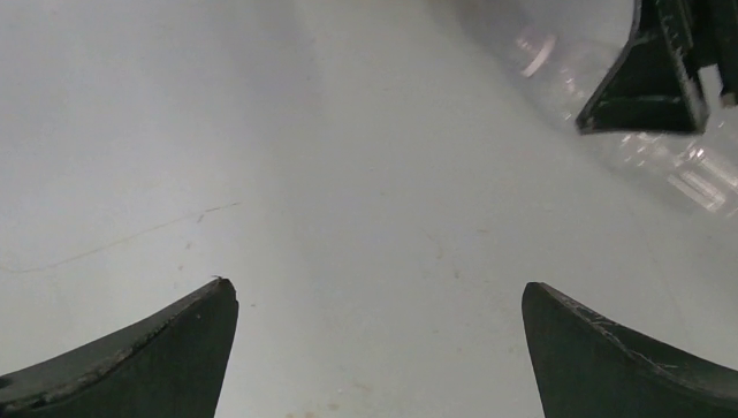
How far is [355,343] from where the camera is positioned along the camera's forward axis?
31.7cm

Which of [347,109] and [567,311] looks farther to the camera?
[347,109]

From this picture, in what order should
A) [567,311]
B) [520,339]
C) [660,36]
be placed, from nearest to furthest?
[567,311], [660,36], [520,339]

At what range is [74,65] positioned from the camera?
348 millimetres

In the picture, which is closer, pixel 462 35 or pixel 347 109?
pixel 347 109

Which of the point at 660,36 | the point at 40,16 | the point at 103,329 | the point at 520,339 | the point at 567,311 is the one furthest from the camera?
the point at 40,16

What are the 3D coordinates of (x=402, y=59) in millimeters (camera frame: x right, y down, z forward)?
(26, -114, 383)

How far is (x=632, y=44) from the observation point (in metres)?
0.264

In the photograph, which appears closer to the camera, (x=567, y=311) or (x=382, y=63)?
(x=567, y=311)

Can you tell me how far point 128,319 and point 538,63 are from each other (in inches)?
13.83

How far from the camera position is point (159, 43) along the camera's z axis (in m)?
0.361

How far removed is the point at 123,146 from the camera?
0.336 meters

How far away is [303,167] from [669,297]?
285 millimetres

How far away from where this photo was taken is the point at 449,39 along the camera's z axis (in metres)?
0.394

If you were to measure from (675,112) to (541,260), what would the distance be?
12.9 centimetres

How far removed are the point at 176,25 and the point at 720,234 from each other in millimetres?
442

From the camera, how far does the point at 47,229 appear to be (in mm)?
314

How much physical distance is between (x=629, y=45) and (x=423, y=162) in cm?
14.9

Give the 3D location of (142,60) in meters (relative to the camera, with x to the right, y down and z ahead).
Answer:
(-0.159, -0.104, 0.355)

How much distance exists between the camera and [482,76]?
0.388m

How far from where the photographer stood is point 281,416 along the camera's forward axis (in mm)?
299

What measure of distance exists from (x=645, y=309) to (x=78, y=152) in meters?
0.408

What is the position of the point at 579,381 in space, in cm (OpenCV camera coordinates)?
(4.5, 3.7, 10.3)
